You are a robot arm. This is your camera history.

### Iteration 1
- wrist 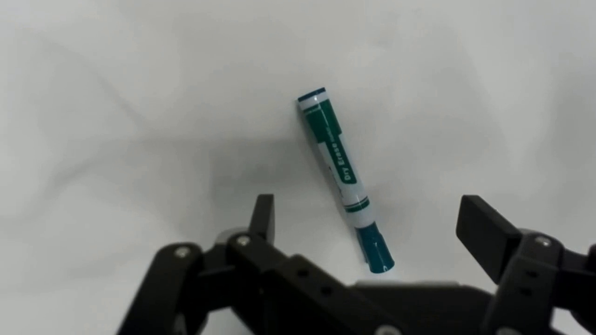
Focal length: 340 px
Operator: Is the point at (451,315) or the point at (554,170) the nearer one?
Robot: point at (451,315)
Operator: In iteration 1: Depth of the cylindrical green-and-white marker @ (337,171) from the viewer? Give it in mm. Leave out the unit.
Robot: 221
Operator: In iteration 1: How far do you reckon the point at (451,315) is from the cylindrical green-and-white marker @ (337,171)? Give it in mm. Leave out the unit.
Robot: 140

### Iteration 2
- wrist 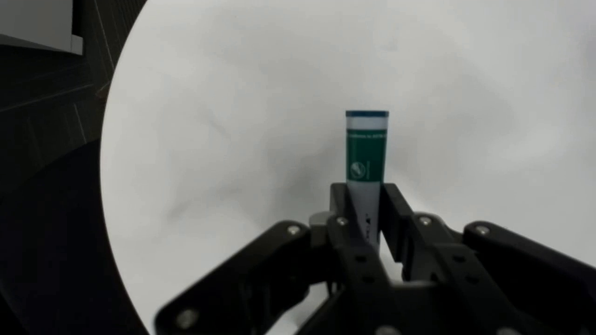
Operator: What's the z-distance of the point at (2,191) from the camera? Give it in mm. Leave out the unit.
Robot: 1175

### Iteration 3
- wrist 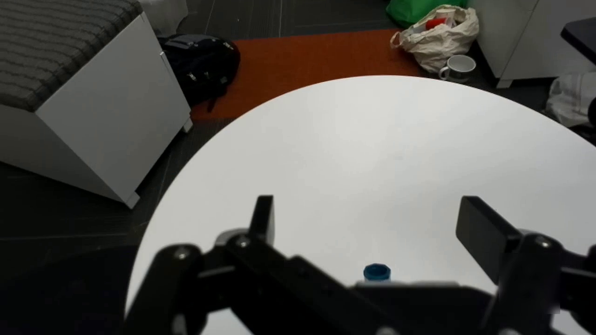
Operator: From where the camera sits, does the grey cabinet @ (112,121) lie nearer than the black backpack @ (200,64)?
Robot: Yep.
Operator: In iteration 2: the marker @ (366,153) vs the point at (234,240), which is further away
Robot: point at (234,240)
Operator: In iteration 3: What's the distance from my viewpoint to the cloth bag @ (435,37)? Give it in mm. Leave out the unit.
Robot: 1555
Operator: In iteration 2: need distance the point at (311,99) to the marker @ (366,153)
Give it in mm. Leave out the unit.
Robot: 177
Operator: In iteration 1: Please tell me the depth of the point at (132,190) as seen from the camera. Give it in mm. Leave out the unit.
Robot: 239
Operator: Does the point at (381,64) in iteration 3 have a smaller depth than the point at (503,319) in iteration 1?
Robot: Nope.
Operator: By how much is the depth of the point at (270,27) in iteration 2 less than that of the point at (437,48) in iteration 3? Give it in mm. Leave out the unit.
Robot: 1239
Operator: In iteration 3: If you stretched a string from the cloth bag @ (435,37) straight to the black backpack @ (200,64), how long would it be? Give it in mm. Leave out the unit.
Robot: 1060
